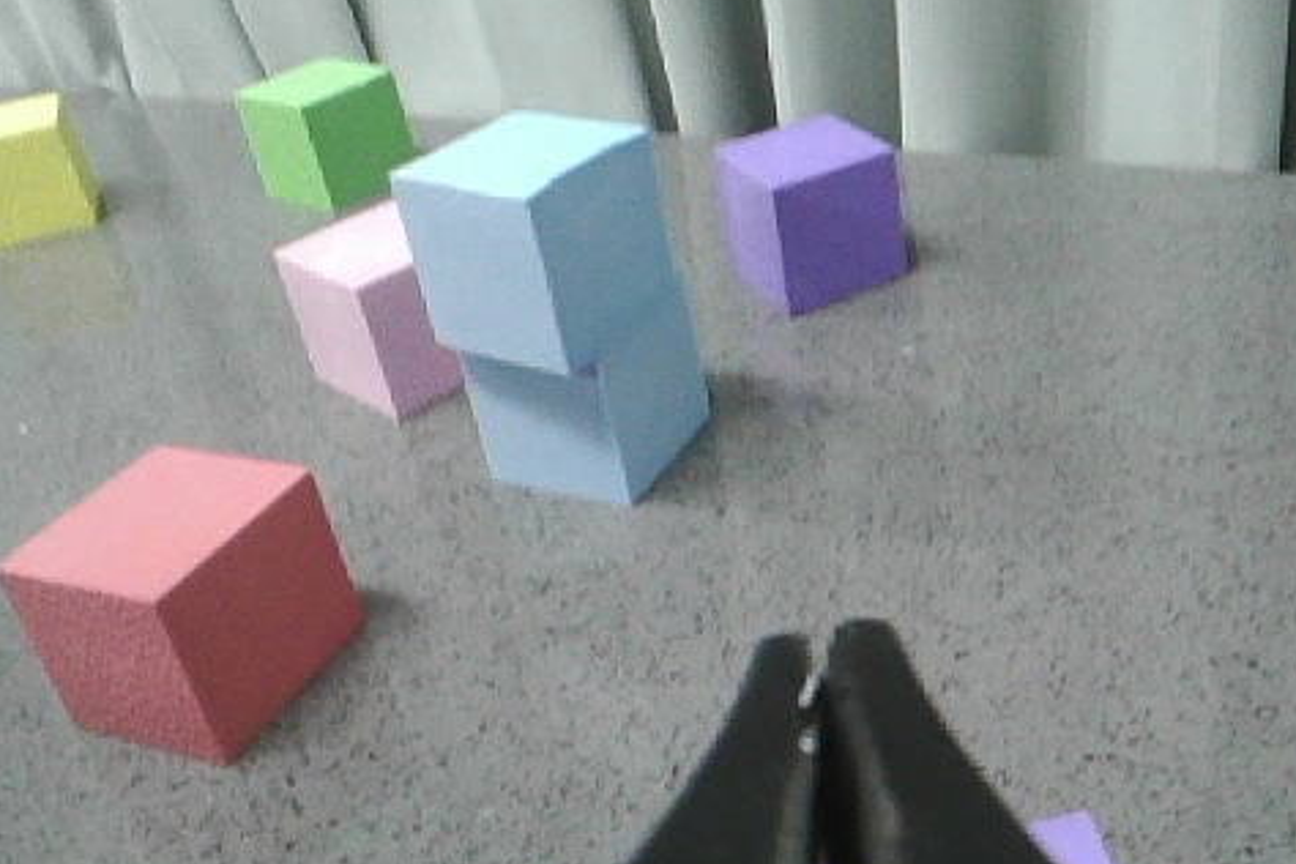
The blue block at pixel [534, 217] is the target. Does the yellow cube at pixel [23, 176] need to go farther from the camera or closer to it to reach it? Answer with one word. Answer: closer
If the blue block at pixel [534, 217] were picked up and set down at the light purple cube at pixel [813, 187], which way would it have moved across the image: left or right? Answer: right
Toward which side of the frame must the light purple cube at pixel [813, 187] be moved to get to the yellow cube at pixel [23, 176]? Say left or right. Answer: left
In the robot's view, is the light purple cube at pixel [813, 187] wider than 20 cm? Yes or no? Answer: no
